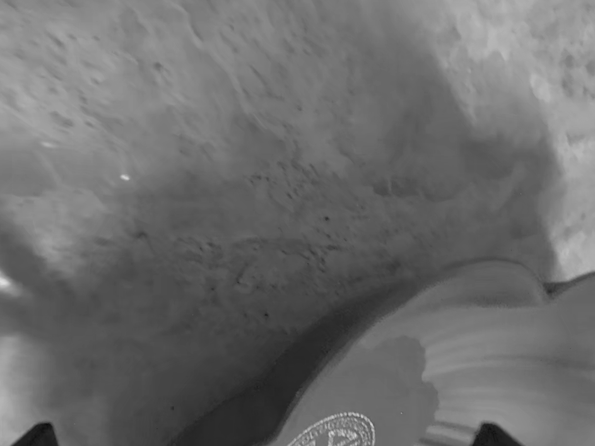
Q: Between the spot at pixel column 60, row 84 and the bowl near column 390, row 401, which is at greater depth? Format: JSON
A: {"estimate": "bowl near column 390, row 401"}
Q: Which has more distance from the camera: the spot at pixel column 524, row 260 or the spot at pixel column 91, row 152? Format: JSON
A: {"estimate": "spot at pixel column 524, row 260"}
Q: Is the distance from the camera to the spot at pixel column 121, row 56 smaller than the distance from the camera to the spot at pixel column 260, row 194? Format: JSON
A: {"estimate": true}
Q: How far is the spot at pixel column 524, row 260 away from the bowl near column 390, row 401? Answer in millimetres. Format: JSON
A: {"estimate_mm": 99}
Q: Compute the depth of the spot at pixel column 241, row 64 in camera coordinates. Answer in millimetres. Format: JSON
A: {"estimate_mm": 106}
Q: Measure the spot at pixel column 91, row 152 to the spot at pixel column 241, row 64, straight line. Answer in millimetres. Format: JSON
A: {"estimate_mm": 42}
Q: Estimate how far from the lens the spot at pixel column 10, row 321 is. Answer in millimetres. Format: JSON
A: {"estimate_mm": 102}
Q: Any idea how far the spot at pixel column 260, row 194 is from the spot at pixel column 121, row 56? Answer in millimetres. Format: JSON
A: {"estimate_mm": 52}
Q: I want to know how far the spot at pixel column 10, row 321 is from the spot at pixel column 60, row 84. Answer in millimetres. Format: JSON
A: {"estimate_mm": 57}
